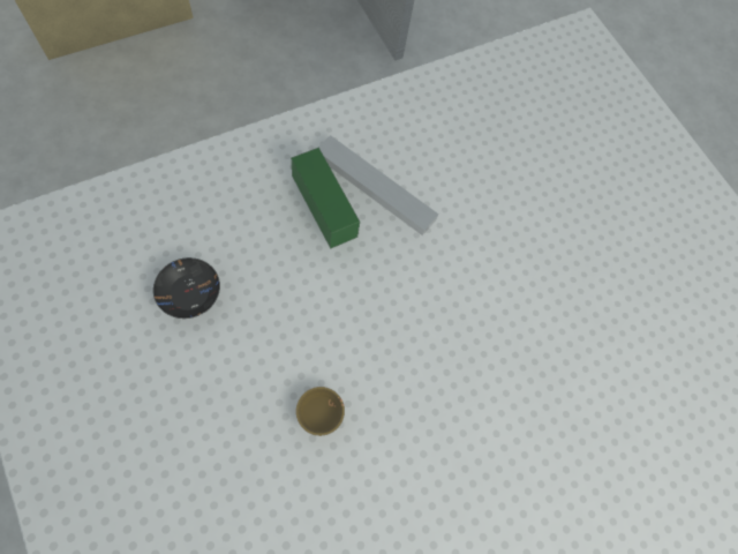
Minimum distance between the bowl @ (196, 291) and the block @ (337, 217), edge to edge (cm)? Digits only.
15.0
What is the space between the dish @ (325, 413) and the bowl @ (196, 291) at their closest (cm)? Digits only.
15.8
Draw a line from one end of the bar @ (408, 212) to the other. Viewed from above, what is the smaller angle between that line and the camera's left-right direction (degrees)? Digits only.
38
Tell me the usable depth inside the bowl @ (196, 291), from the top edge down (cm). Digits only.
1.7
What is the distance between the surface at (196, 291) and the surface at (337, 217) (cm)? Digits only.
20.4
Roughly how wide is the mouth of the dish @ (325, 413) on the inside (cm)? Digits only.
5.3
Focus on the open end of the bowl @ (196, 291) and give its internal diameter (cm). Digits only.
8.0
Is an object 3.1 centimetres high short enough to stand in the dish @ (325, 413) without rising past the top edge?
No.
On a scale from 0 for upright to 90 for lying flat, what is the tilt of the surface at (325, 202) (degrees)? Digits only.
90
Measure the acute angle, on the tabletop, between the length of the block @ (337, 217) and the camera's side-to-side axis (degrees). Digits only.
63
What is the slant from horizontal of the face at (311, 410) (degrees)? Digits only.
1
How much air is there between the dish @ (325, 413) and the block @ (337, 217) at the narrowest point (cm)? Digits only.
19.1
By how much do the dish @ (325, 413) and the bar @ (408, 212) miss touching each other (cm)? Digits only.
25.2
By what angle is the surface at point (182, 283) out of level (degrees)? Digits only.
1
